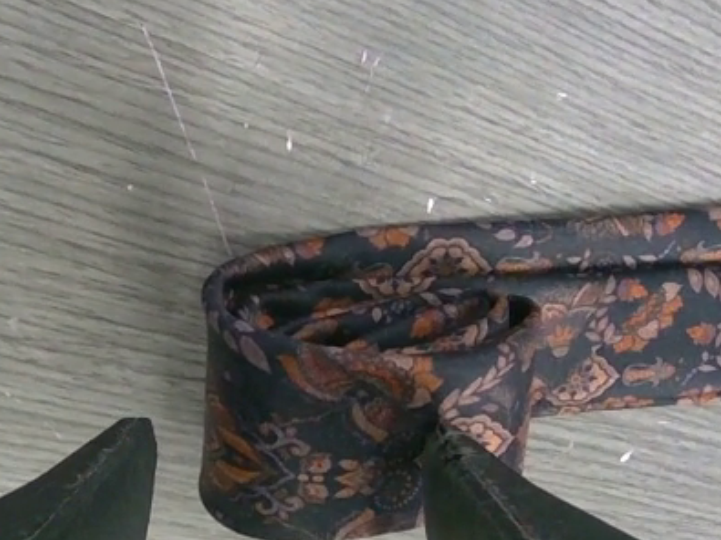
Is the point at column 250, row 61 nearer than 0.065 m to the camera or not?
no
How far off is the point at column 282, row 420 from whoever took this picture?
around 13.6 cm
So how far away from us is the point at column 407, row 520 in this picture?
around 15.2 cm
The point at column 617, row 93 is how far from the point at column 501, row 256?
around 4.4 cm
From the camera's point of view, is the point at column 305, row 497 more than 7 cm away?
yes
